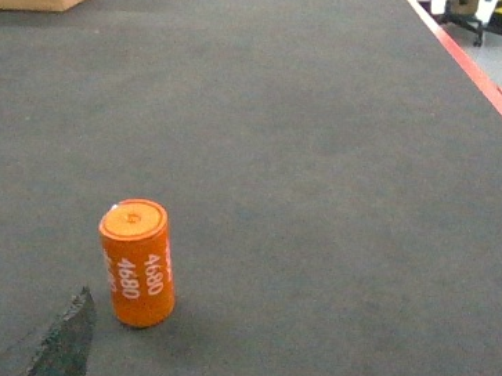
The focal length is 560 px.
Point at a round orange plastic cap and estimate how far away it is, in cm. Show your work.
Pixel: (134, 220)
Edge pixels: (103, 220), (165, 220)
Size in the image = 165 - 103 = 62 px
Real size ≈ 4.1 cm
Distance from the camera = focal length · real size / size in the image = 560 · 4.1 / 62 = 37.0 cm
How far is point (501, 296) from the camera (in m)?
0.432
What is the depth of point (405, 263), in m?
0.463
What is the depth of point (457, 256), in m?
0.475
